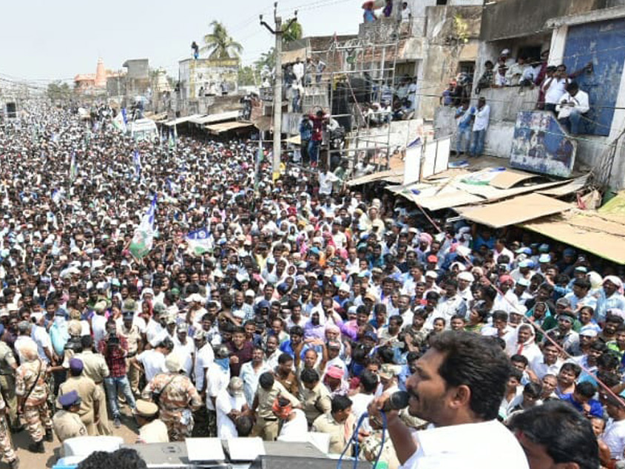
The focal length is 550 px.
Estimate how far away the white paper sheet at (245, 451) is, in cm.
273.6
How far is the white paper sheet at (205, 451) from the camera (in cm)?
268.8
